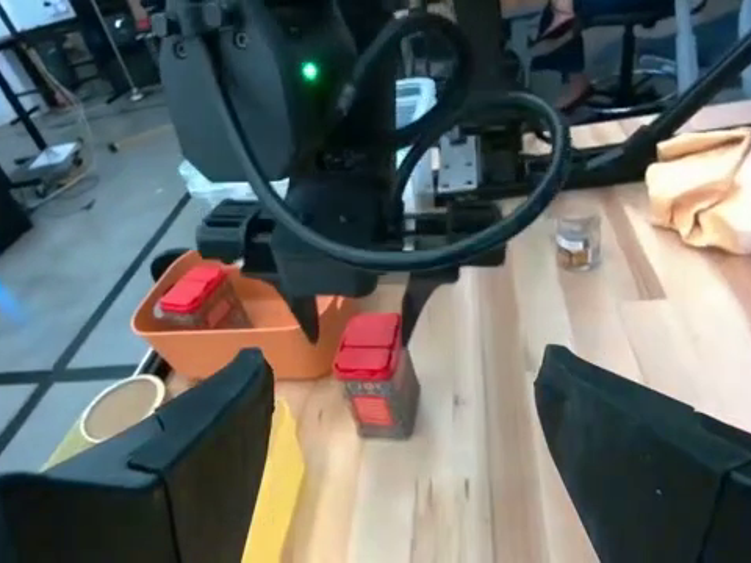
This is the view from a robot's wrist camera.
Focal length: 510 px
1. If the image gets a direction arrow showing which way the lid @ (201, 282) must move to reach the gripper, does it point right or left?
right
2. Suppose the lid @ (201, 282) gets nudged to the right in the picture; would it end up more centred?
yes
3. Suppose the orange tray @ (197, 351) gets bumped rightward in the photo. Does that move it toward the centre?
yes
